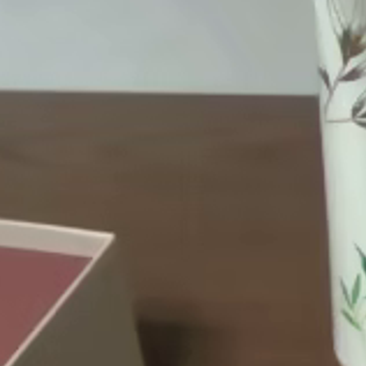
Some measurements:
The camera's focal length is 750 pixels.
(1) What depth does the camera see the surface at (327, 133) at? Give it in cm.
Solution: 24.8 centimetres
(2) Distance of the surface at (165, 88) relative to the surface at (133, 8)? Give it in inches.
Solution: 2.8 inches
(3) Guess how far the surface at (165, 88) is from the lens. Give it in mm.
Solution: 658 millimetres
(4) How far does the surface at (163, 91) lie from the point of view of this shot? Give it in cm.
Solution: 66.0 centimetres
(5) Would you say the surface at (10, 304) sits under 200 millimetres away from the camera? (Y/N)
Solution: N
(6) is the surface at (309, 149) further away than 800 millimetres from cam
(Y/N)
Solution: N
